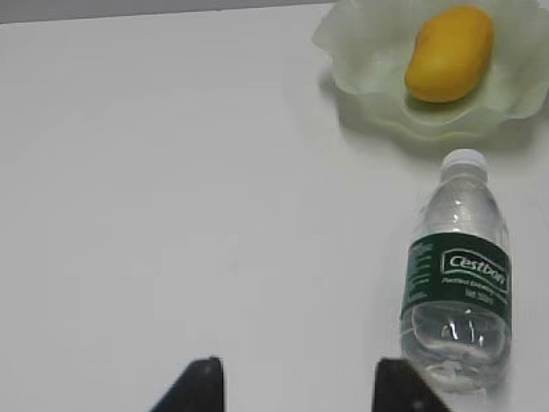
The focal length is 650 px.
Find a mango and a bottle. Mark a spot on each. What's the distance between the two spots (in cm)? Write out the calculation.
Mango: at (448, 63), depth ≈ 54.0 cm
Bottle: at (457, 298), depth ≈ 34.9 cm
Difference across the image ≈ 18.0 cm
Depth difference = 54.0 − 34.9 = 19.1 cm
Distance = √(difference across the image² + depth difference²) = √(18.0² + 19.1²) = 26.2 cm
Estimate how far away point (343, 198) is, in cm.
50.0
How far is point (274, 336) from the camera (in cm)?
41.7
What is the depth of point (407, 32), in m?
0.625
